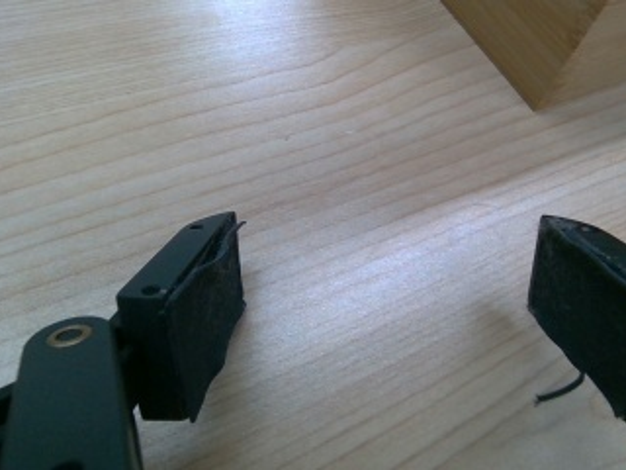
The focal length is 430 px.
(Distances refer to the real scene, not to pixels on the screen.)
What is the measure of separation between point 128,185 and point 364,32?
0.097m

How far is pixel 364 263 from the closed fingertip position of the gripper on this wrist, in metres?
0.004

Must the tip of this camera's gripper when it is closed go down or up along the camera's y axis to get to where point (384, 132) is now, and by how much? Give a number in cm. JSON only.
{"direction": "up", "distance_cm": 4.0}

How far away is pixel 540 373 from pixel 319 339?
0.181ft

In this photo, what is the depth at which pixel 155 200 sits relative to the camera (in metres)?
0.121

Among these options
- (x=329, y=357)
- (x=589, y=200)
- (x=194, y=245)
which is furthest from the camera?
(x=589, y=200)

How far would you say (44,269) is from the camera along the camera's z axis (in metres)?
0.112

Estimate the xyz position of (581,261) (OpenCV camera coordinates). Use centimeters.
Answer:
(4.9, 0.5, 7.3)

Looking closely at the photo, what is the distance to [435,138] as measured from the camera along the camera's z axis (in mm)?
132

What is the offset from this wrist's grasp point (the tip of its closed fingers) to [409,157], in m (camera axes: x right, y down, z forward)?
(0.012, -0.031, 0.016)

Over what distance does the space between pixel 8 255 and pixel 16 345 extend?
24mm

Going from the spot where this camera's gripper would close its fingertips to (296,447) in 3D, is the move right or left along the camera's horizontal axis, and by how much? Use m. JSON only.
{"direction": "left", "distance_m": 0.022}

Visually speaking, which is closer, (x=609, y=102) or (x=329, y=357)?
(x=329, y=357)

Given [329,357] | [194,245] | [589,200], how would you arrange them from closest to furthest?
[194,245], [329,357], [589,200]

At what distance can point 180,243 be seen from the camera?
0.079m

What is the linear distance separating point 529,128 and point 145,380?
13.2 cm

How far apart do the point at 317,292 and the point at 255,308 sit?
1.6 cm

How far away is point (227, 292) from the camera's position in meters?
0.084

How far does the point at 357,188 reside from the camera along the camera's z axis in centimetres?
12.4

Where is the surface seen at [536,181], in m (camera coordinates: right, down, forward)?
(0.069, -0.017, 0.126)

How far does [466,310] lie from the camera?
10.7 centimetres

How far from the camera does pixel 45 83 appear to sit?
0.456 feet

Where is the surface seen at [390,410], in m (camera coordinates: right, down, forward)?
(0.018, 0.040, 0.097)

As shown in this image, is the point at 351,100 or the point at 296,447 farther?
the point at 351,100

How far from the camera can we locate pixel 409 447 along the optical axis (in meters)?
0.093

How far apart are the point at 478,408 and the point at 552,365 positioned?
0.023 metres
